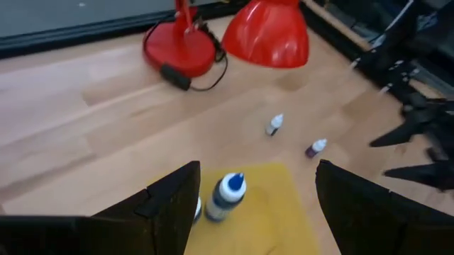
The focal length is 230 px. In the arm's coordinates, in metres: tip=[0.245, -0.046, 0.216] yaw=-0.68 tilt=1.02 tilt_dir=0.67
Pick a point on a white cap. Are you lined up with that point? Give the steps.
White cap: pixel (319, 145)
Where the gripper would land if it went straight down: (176, 248)
Offset right in the picture ≈ 0.218 m
Offset up in the picture ≈ 0.165 m
Picture right, in the arm's axes = (cos(yaw), sin(yaw)) = (cos(-0.68), sin(-0.68)) = (0.778, -0.629)
Picture up, in the arm's axes = (-sin(yaw), cos(yaw)) = (0.629, 0.778)
Move = offset right · picture right + offset up · picture up = 0.218 · (0.778, -0.629) + 0.165 · (0.629, 0.778) = (0.273, -0.009) m
New position = tip + move = (0.245, -0.046) + (0.273, -0.009) = (0.518, -0.055) m
Length of the move = √(0.273² + (-0.009)²) = 0.273 m
Lined up (within 0.02 m)? 0.273 ≥ 0.02, so no
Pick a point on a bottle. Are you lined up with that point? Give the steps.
Bottle: pixel (229, 191)
Where the gripper would land if it went straight down: (176, 248)
Offset right in the picture ≈ 0.034 m
Offset up in the picture ≈ 0.042 m
Picture right, in the arm's axes = (cos(yaw), sin(yaw)) = (cos(-0.68), sin(-0.68)) = (0.778, -0.629)
Picture up, in the arm's axes = (-sin(yaw), cos(yaw)) = (0.629, 0.778)
Move = offset right · picture right + offset up · picture up = 0.034 · (0.778, -0.629) + 0.042 · (0.629, 0.778) = (0.053, 0.011) m
New position = tip + move = (0.245, -0.046) + (0.053, 0.011) = (0.298, -0.035) m
Length of the move = √(0.053² + 0.011²) = 0.054 m
Lined up (within 0.02 m)? 0.054 ≥ 0.02, so no
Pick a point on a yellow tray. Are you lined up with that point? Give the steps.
Yellow tray: pixel (264, 229)
Where the gripper would land if it went straight down: (176, 248)
Offset right in the picture ≈ 0.119 m
Offset up in the picture ≈ 0.029 m
Picture right, in the arm's axes = (cos(yaw), sin(yaw)) = (cos(-0.68), sin(-0.68)) = (0.778, -0.629)
Picture up, in the arm's axes = (-sin(yaw), cos(yaw)) = (0.629, 0.778)
Move = offset right · picture right + offset up · picture up = 0.119 · (0.778, -0.629) + 0.029 · (0.629, 0.778) = (0.111, -0.052) m
New position = tip + move = (0.245, -0.046) + (0.111, -0.052) = (0.356, -0.098) m
Length of the move = √(0.111² + (-0.052)²) = 0.123 m
Lined up (within 0.02 m)? 0.123 ≥ 0.02, so no
